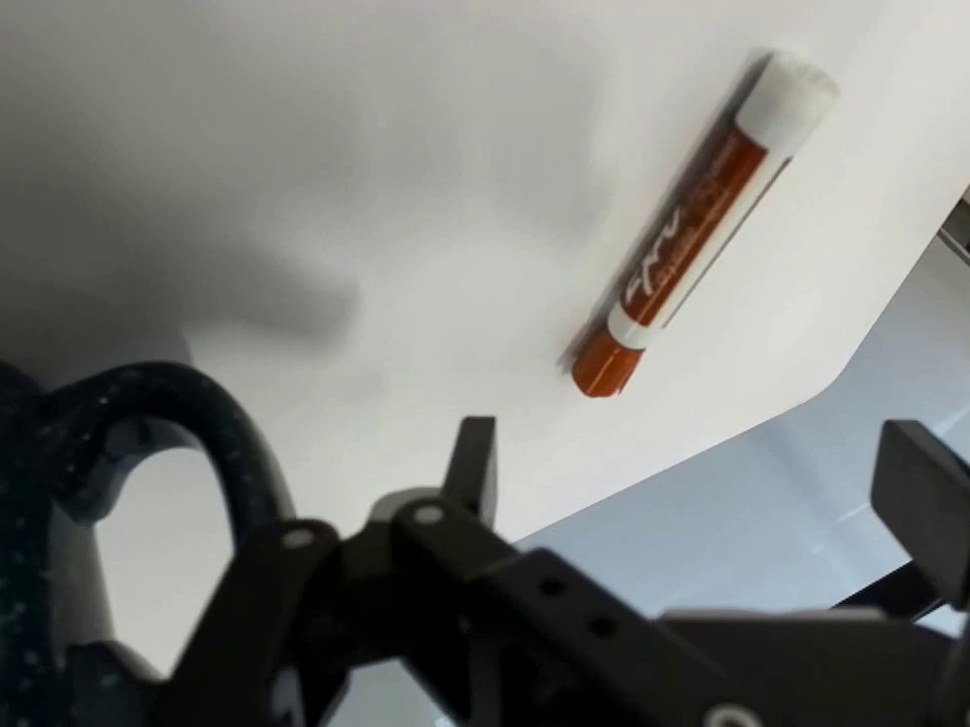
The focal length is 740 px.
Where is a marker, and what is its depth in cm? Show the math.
Location: (691, 242)
Endpoints: (590, 396), (811, 66)
Size in pixels = √((811 − 590)² + (396 − 66)²) = 397 px
True size ≈ 11.7 cm
Distance = focal length × true size / size in pixels = 740 × 11.7 / 397 = 21.8 cm
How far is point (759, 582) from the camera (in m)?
1.070
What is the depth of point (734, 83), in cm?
17.5
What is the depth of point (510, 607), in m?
0.088
